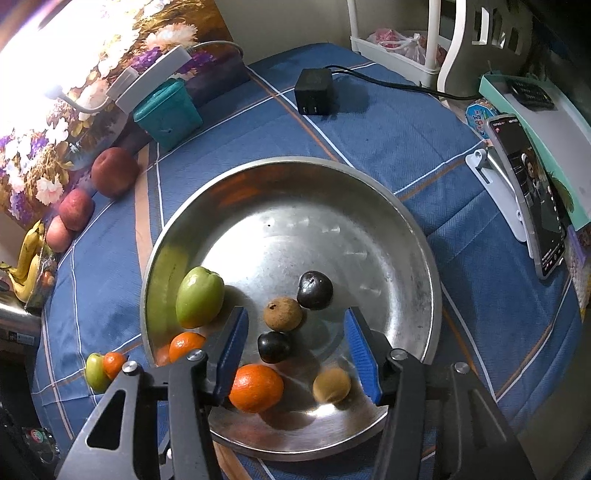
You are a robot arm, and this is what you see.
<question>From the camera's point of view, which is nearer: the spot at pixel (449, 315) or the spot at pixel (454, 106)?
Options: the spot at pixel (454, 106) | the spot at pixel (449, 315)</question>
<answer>the spot at pixel (449, 315)</answer>
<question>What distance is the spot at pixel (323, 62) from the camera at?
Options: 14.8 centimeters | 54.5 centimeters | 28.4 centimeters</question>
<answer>28.4 centimeters</answer>
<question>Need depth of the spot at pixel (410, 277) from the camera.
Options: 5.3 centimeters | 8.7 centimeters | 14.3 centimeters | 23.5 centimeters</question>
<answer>14.3 centimeters</answer>
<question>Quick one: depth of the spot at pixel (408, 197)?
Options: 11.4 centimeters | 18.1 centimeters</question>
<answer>18.1 centimeters</answer>
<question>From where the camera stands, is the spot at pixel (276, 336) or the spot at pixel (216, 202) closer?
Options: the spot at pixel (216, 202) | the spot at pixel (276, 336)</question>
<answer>the spot at pixel (276, 336)</answer>
